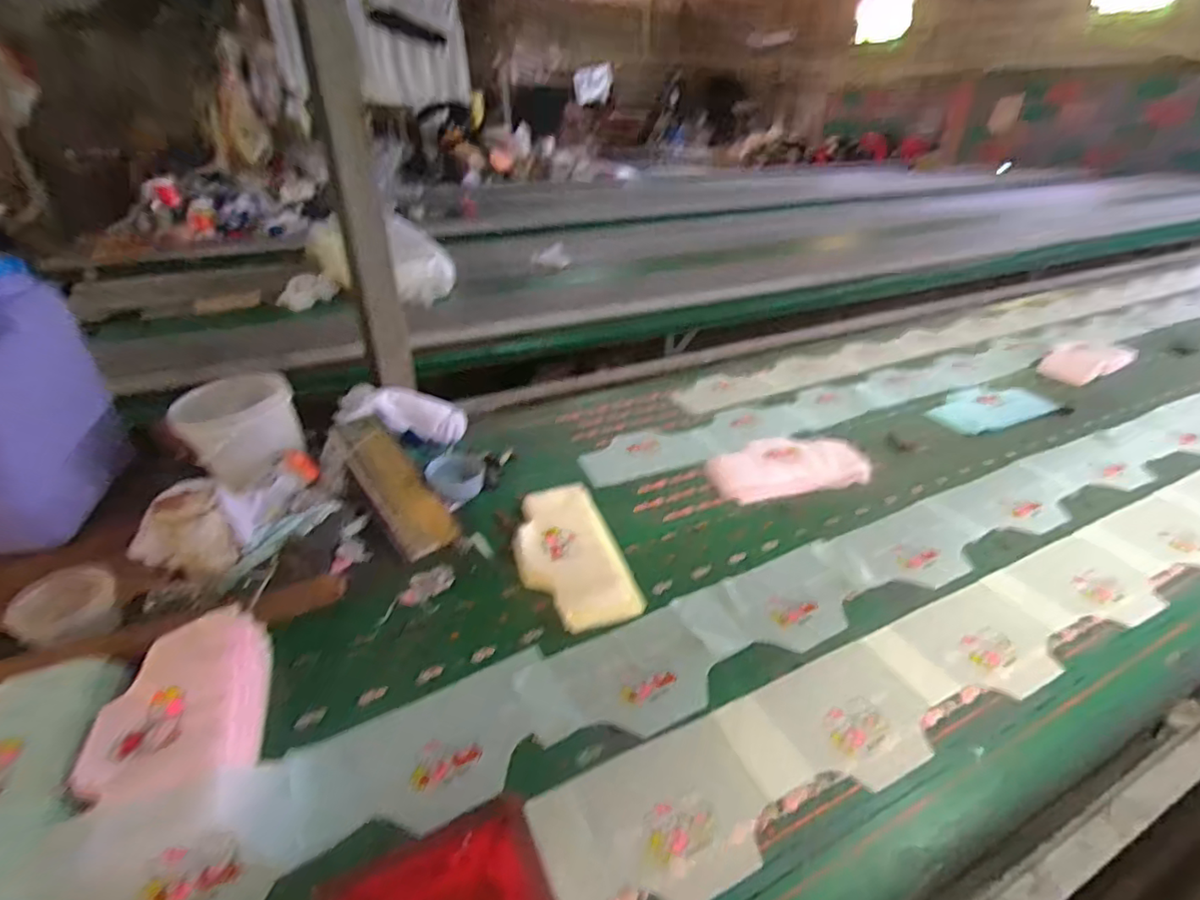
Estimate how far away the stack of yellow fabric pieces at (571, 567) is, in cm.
97.3
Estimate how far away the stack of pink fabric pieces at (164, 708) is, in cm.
68.4
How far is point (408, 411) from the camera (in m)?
1.248
